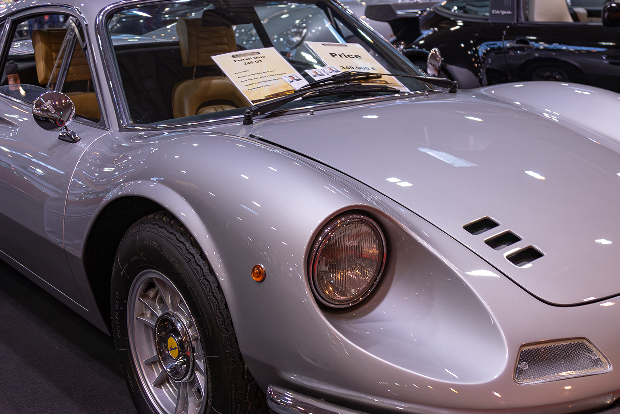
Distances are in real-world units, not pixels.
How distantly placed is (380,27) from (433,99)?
16.8 ft

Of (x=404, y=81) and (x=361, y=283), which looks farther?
(x=404, y=81)

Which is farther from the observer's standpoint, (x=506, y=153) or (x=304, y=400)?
(x=506, y=153)

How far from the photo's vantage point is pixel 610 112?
247cm

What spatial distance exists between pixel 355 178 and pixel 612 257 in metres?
0.59

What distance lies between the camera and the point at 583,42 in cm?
409

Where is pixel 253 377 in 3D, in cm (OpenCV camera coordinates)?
(-12, 37, 169)

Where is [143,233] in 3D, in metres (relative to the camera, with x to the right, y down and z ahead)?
(-0.40, 0.06, 1.88)

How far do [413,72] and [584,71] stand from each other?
5.89 ft

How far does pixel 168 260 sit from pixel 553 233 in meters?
0.87

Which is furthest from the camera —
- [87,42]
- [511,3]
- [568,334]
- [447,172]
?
[511,3]

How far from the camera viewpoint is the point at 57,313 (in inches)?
116

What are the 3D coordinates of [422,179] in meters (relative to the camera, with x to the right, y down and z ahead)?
(0.27, -0.06, 1.80)

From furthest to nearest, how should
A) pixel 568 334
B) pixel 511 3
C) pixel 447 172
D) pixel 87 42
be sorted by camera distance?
pixel 511 3 → pixel 87 42 → pixel 447 172 → pixel 568 334

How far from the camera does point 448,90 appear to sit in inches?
103

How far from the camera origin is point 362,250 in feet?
5.25

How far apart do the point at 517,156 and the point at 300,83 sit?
0.76 m

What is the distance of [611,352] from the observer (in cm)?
146

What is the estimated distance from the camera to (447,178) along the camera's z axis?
182cm

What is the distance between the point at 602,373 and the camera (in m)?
1.44

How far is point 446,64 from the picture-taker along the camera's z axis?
4685mm

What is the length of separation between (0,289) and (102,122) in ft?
4.21

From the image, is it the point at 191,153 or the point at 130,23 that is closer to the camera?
the point at 191,153
